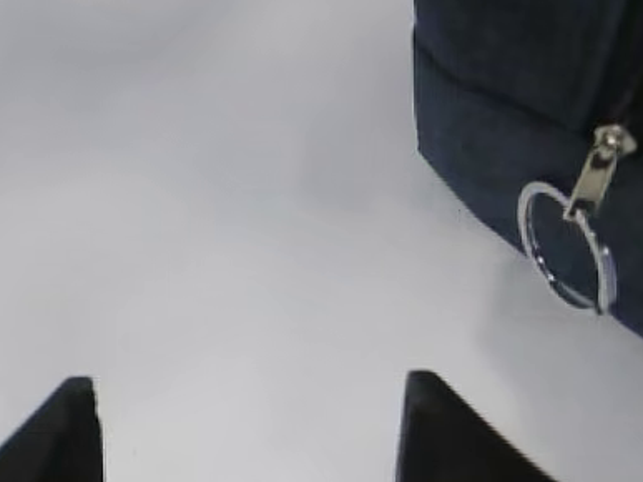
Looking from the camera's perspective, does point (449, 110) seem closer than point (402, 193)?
Yes

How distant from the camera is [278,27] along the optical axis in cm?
28.6

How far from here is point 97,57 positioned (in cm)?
30.0

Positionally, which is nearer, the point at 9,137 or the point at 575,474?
the point at 575,474

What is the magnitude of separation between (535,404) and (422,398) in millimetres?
124

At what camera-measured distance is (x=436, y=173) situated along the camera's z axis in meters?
0.237

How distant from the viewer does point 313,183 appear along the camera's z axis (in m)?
0.261

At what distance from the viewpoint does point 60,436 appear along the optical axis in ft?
0.307

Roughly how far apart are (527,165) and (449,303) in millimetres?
74

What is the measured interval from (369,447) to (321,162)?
9.1 centimetres

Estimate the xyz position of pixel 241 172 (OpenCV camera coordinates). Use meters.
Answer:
(-0.026, -0.023, 0.269)

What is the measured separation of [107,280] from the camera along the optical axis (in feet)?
0.868

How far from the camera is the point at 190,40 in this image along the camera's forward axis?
0.292 meters

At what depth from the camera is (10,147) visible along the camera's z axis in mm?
294

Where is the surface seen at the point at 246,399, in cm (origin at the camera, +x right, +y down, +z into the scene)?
(-2.2, 4.7, 23.9)

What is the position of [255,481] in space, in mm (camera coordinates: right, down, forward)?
(-19, 68, 229)

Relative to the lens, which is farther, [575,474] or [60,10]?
[60,10]

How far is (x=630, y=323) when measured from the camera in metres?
0.206

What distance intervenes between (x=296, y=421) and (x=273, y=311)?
0.113 feet

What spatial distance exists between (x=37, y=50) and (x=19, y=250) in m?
0.082
